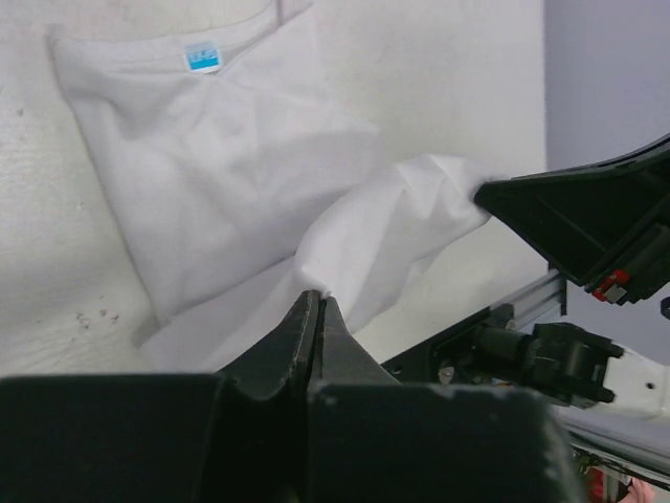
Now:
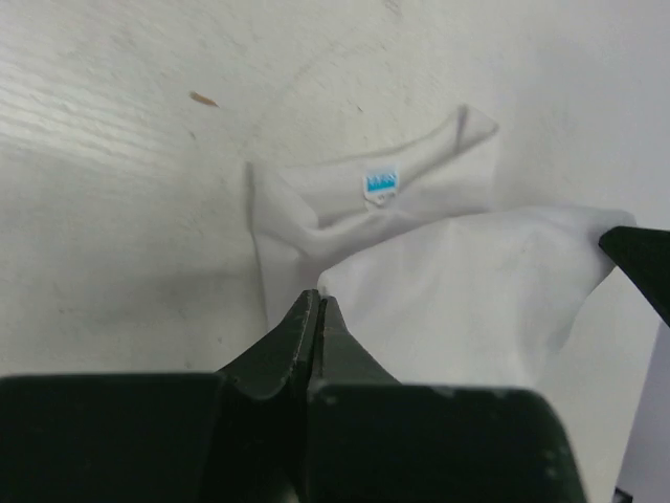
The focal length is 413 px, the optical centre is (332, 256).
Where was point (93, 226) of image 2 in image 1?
out of view
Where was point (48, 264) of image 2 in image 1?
out of view
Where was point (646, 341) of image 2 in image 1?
[533, 116]
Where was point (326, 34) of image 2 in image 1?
out of view
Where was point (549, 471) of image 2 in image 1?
on the gripper
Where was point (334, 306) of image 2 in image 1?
on the gripper
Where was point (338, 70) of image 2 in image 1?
out of view
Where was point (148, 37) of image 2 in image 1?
out of view
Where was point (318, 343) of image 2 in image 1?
on the gripper
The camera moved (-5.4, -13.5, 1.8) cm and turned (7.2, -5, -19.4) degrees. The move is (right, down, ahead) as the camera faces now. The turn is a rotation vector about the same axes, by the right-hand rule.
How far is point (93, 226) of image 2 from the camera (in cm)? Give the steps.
In image 1: out of view, so can't triangulate
Estimated depth ≈ 17.2 cm
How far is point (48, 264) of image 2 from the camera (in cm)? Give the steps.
In image 1: out of view, so can't triangulate
Estimated depth ≈ 16.5 cm
